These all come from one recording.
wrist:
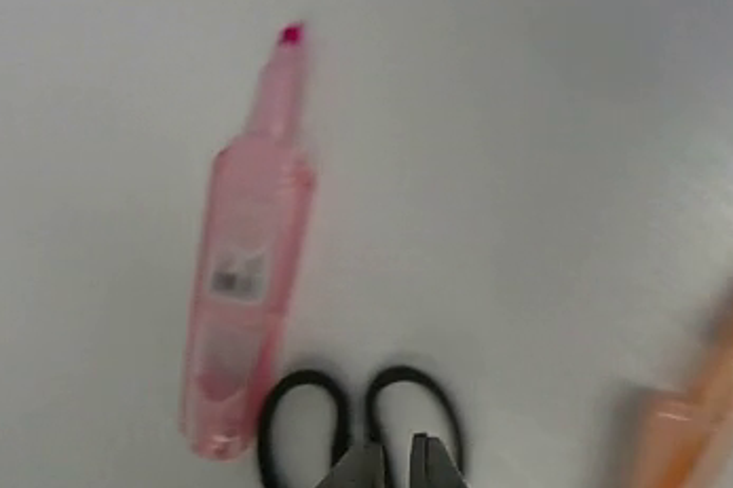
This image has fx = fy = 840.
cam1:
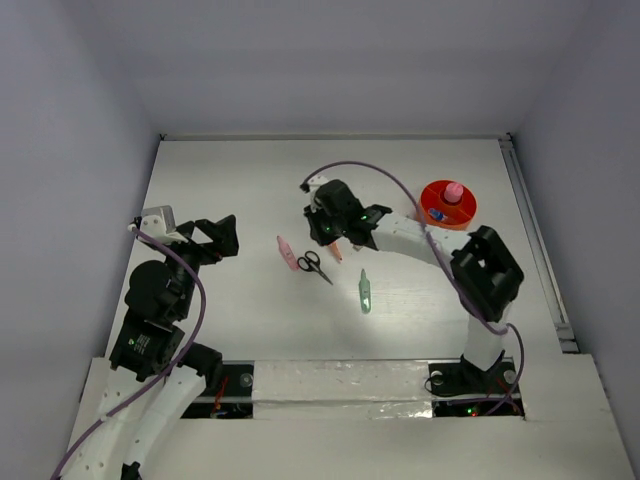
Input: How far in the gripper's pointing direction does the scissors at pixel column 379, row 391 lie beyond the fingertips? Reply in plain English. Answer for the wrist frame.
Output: The forward distance from the fingertips along the gripper's axis to the scissors at pixel column 379, row 391 is 5.8 centimeters.
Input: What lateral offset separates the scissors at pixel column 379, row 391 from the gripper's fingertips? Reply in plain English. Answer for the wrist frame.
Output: Taken left-right from the claw, the scissors at pixel column 379, row 391 are located 0.8 centimeters left.
